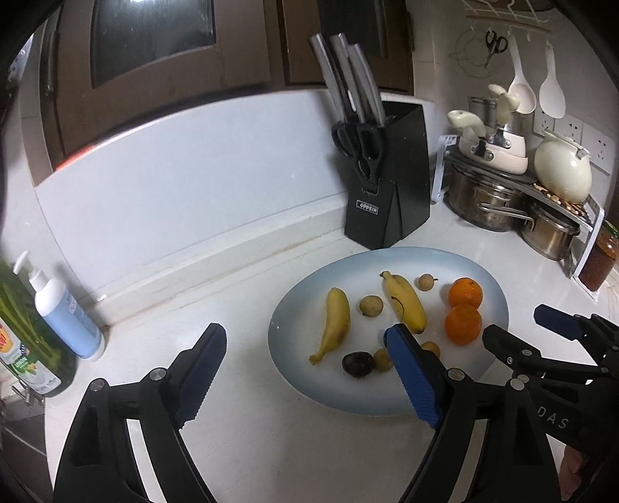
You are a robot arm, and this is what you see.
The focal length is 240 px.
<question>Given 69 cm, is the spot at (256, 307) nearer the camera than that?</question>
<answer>Yes</answer>
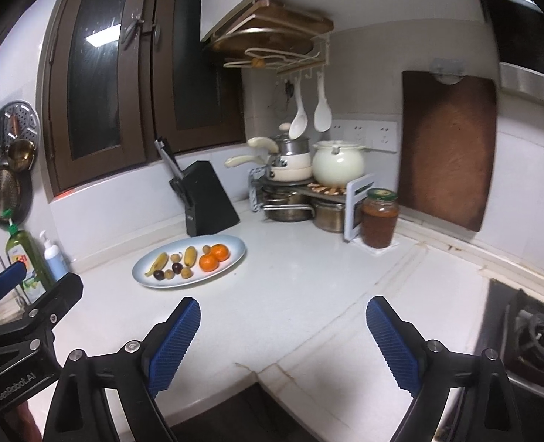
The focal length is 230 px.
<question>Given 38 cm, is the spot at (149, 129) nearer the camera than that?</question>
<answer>No</answer>
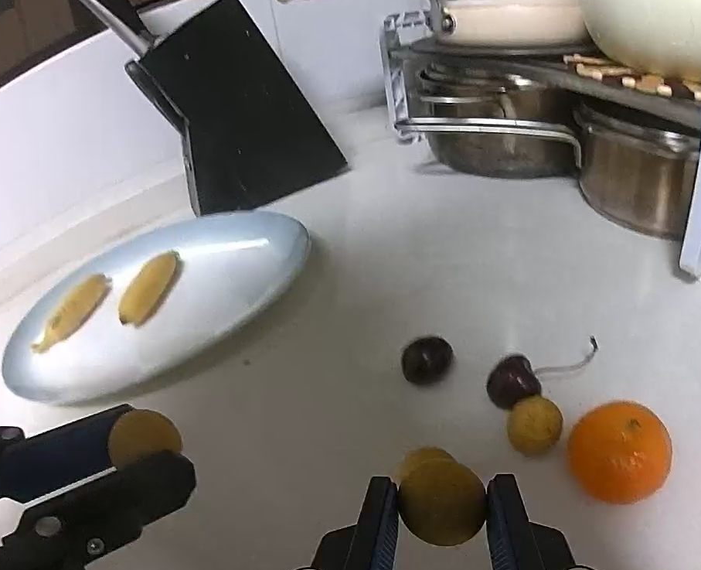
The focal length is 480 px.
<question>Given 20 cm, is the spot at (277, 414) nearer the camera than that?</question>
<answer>No</answer>
